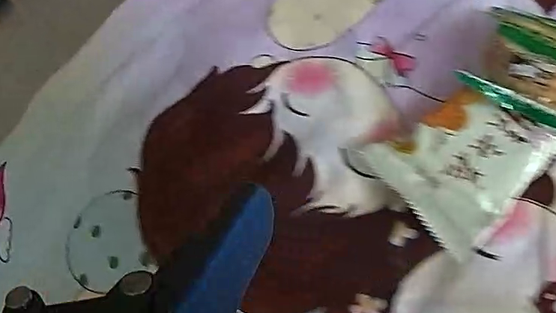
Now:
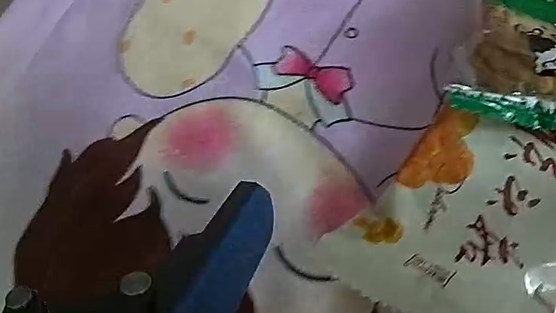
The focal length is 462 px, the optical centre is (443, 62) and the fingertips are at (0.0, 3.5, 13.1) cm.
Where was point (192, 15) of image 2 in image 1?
[320, 4]
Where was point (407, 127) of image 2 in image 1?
[439, 99]
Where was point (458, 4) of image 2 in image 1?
[490, 35]
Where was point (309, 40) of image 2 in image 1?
[394, 36]
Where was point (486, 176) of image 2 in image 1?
[474, 131]
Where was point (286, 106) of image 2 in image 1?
[371, 70]
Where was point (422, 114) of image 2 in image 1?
[449, 93]
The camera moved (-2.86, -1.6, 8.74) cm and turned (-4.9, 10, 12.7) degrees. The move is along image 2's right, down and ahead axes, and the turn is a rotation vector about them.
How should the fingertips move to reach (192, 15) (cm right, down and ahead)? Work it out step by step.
In image 1: (320, 4)
Lens distortion: too large to triangulate
Depth by eye ≈ 15.5 cm
Right of the camera ≈ -9.5 cm
Down from the camera ≈ -1.8 cm
Offset = (right, down, depth) − fingertips = (-9.5, -1.8, 15.5) − (0.0, 3.5, 13.1) = (-9.5, -5.3, 2.4) cm
Between the fingers? no
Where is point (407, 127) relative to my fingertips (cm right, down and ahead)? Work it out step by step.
In image 1: (439, 99)
Lens distortion: small
With the camera's turn undone = (439, 99) rotated by (4.9, -10, -12.7) degrees = (362, 69)
Parallax in y = 69 − 127 = -58 px
Pixels from centre = 69 − 62 = 7 px
Depth = (focal length × move down − pixels from centre × move ahead) / parallax = (462 × (-1.6) − 7 × 8.74) / (-58) = (-739.2 − 61.18) / (-58) = -800.38 / (-58) = 13.8 cm
Right of the camera = (x − centre x) × depth / focal length = (407 − 443) × 13.8 / 462 = -1.1 cm
Down from the camera = (y − centre y) × depth / focal length = (127 − 62) × 13.8 / 462 = 1.9 cm
Offset = (right, down, depth) − fingertips = (-1.1, 1.9, 13.8) − (0.0, 3.5, 13.1) = (-1.1, -1.6, 0.7) cm
Between the fingers? maybe
